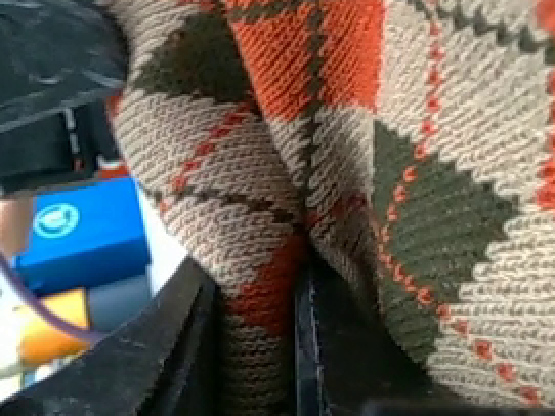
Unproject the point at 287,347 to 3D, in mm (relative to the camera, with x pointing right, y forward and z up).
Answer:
(2, 121, -21)

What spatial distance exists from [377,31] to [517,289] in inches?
1.40

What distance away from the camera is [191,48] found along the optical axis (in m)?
0.125

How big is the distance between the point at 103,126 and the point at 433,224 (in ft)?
1.363

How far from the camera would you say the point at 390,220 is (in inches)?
3.95

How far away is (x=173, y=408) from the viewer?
8.0 cm

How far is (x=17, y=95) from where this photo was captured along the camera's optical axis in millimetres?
137

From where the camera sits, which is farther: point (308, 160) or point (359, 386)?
point (308, 160)

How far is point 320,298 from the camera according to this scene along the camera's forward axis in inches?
4.39

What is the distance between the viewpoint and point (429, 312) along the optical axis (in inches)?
3.84

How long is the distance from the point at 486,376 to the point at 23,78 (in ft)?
0.290

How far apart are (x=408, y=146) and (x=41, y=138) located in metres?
0.396

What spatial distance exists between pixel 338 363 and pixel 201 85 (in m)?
0.056

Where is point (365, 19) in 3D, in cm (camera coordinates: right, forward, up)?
(1.1, 9.8, 2.3)

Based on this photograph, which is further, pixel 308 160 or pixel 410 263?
pixel 308 160

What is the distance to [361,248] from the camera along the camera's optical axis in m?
0.119

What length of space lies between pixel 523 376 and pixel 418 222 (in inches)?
0.81

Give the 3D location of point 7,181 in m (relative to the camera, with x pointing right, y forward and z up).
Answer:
(-0.151, 0.453, 0.015)

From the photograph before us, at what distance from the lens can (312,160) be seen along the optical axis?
0.389ft

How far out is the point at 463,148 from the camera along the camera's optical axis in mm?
82

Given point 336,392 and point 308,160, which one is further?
point 308,160
